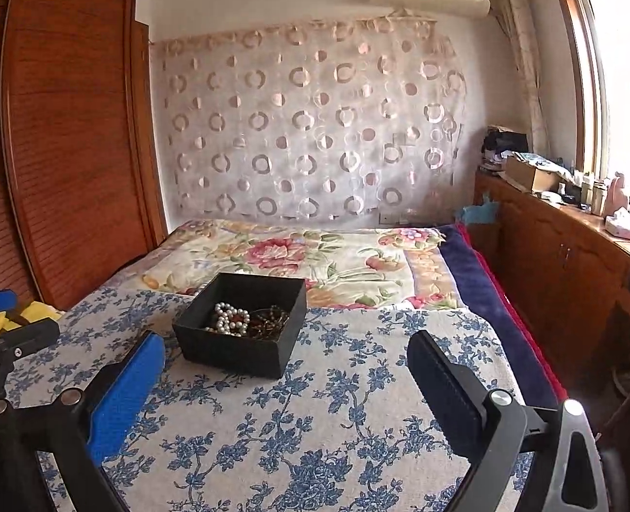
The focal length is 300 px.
In three-dimensional space, how far apart are the spot at pixel <414, 139> and the spot at pixel <144, 307>? Give it in feet.
=> Best guess: 6.6 feet.
closer to camera: the spot at pixel <414, 139> or the spot at pixel <380, 363>?
=> The nearer one is the spot at pixel <380, 363>.
What depth does the camera see the spot at pixel <144, 307> at? Give it in feet.
=> Maybe 1.4 feet.
Say the depth of the spot at pixel <292, 194>. Give it in feet.
=> Roughly 7.2 feet from the viewpoint.
Could you check which is nearer to the camera, the spot at pixel <518, 376> or the spot at pixel <179, 46>?
=> The spot at pixel <518, 376> is in front.
What is the true 3D distance from the spot at pixel <179, 46> to the spot at pixel <292, 194>? Give it in feet.
=> About 5.0 feet.
Straight-line distance, the spot at pixel <380, 363> to the spot at pixel <280, 213>? Give it in feet.
=> Close to 6.6 feet.
Range to the spot at pixel <280, 213>? Give it in feet.
=> Estimated at 7.4 feet.
